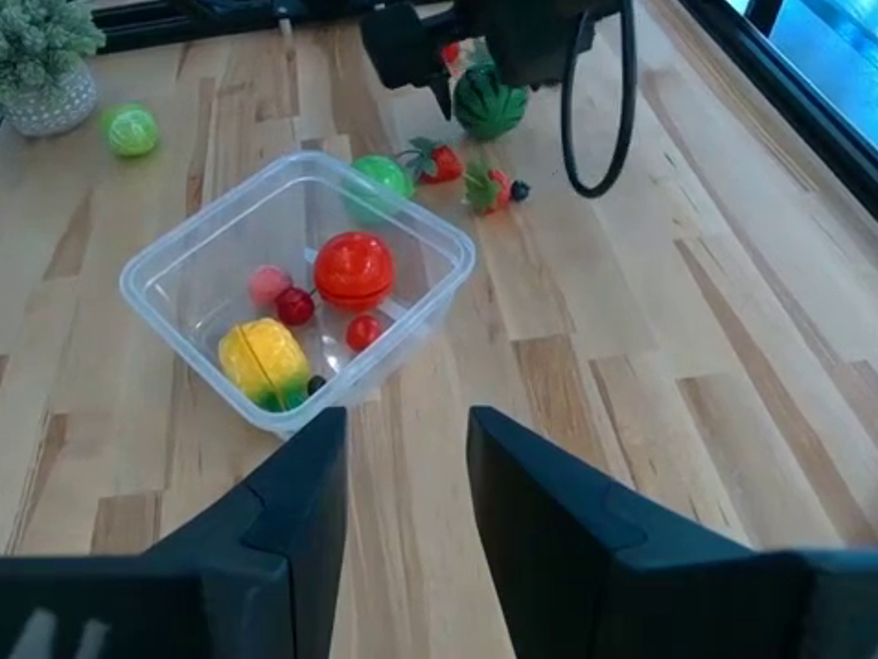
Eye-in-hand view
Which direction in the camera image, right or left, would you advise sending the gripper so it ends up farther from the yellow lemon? right
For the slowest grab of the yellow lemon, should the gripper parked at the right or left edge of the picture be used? right
